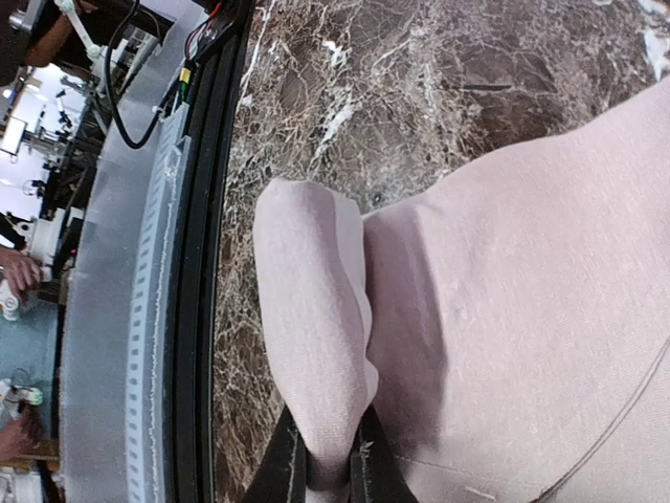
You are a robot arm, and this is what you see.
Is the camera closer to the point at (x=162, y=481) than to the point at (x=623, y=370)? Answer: No
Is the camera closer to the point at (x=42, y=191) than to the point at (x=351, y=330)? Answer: No
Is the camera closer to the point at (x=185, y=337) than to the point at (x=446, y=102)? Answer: No
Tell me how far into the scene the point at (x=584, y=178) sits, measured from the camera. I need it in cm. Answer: 7.0
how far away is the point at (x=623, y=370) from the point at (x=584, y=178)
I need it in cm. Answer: 4.5
